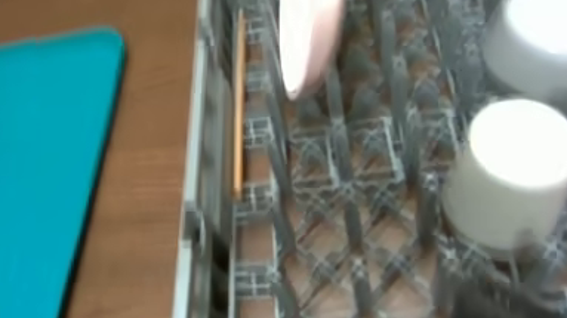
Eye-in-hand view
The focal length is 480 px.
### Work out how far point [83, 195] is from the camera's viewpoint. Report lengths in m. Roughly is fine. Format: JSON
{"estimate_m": 0.46}

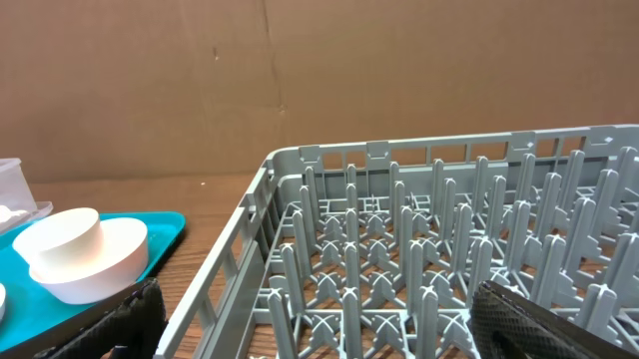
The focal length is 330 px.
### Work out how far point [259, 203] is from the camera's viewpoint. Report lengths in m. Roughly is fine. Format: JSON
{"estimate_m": 0.38}

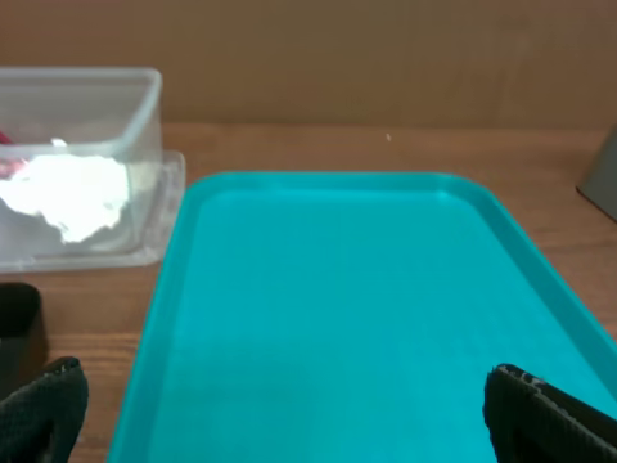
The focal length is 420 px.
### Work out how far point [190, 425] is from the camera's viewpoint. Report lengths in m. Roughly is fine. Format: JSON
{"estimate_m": 0.23}

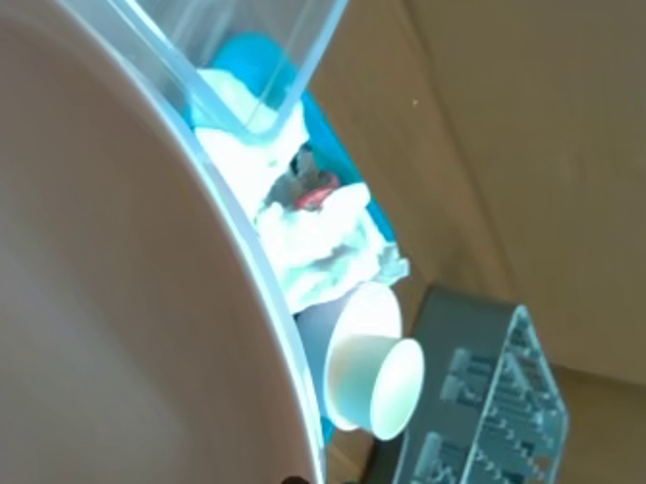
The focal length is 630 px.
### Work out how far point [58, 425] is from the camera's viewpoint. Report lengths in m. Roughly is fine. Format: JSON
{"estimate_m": 0.12}

